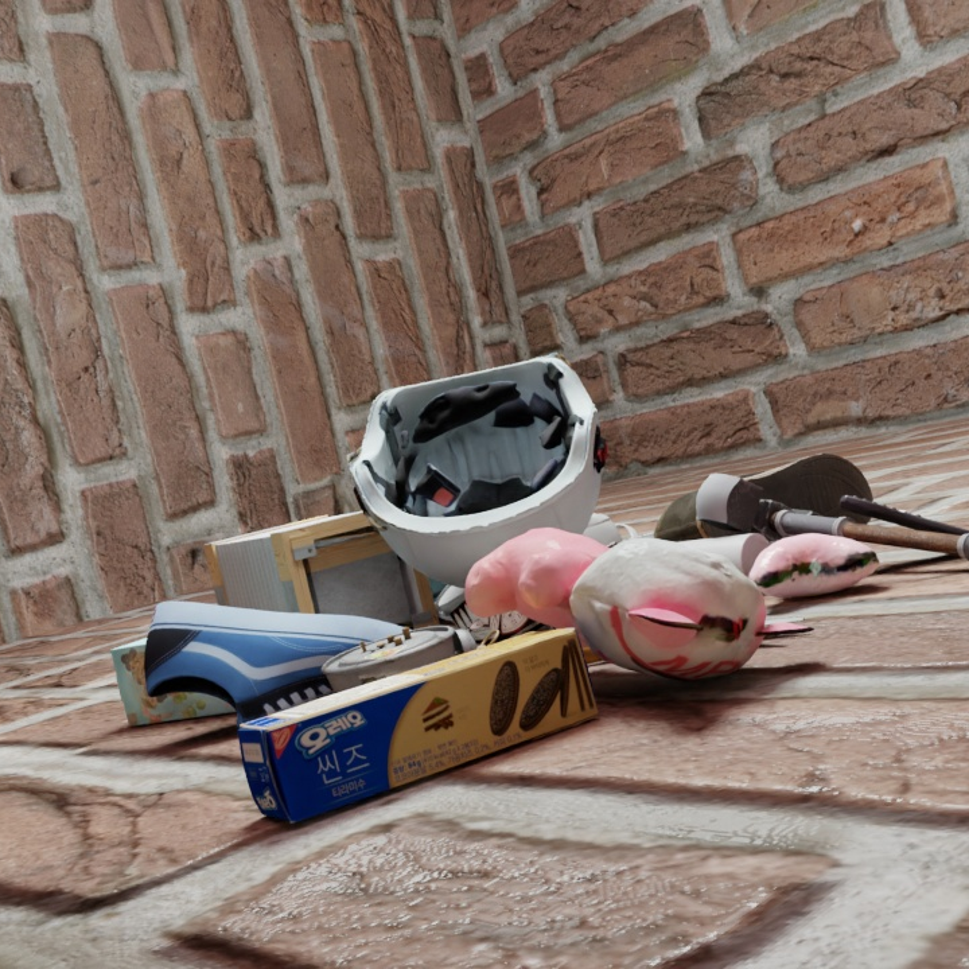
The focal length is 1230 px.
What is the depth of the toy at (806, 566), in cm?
99.8
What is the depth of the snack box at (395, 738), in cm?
72.6
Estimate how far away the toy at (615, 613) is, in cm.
80.6
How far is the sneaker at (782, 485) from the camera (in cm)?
132.0
